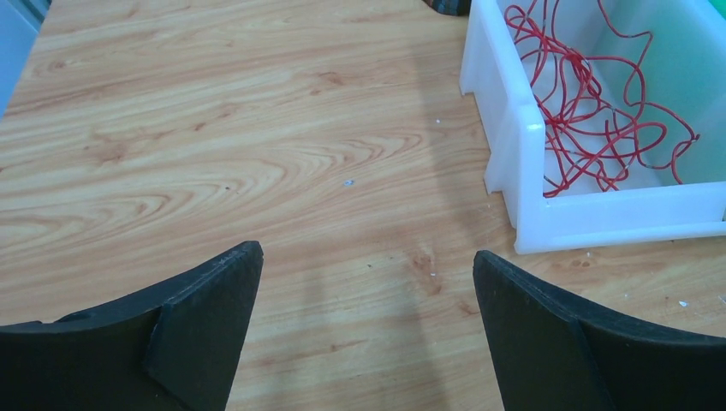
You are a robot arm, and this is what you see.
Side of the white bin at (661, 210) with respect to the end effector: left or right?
For the white bin at (661, 210), it's right.
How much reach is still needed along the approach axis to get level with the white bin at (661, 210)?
3.8 cm in the pointing direction.
